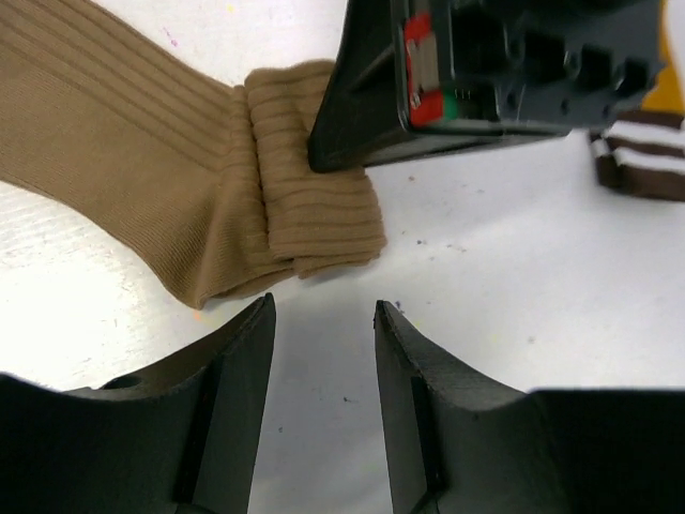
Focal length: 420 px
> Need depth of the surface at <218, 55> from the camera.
0.185m.
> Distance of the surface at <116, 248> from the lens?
0.160m.
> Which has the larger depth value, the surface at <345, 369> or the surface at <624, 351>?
The surface at <624, 351>.
